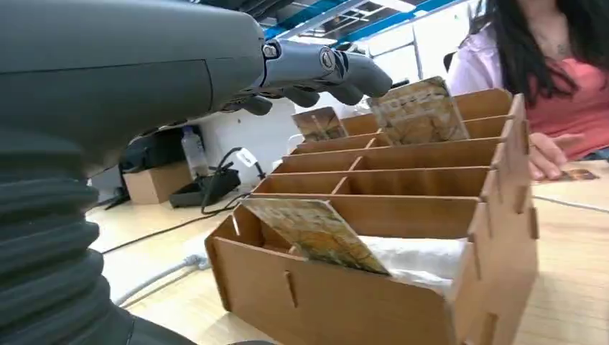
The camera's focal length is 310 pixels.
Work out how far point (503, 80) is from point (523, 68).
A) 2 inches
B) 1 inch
A) 2 inches
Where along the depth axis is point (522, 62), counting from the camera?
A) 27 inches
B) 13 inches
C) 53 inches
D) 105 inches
A) 27 inches
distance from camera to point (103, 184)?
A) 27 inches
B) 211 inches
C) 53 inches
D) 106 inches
C) 53 inches
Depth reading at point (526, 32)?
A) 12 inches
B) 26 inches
B) 26 inches
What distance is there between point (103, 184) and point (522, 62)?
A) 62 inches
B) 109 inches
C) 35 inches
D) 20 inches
A) 62 inches
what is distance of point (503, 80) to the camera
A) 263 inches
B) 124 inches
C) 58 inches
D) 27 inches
D) 27 inches
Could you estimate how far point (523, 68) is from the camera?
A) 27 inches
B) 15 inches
A) 27 inches
